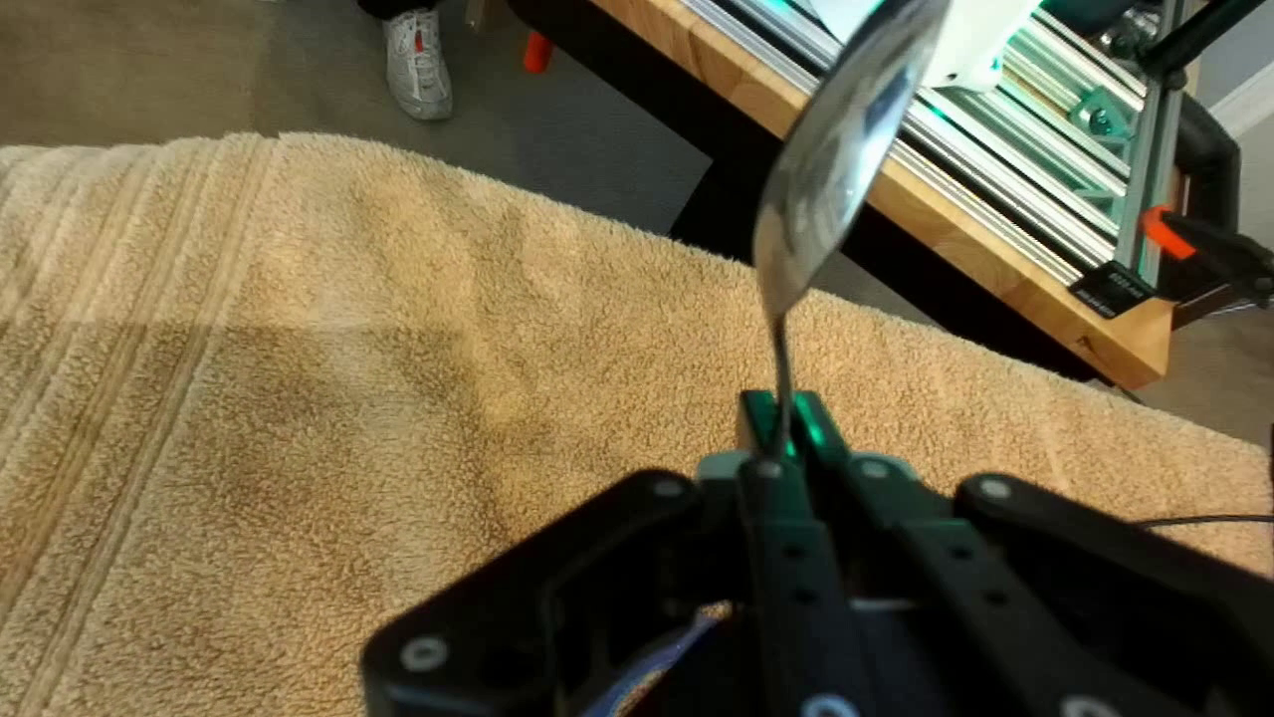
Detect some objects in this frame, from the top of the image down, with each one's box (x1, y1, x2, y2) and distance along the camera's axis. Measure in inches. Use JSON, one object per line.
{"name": "gray sneaker", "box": [384, 9, 453, 120], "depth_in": 49.0}
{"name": "tan towel", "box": [0, 135, 1271, 717], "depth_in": 10.5}
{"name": "orange black clamp", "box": [1140, 206, 1274, 308], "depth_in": 20.1}

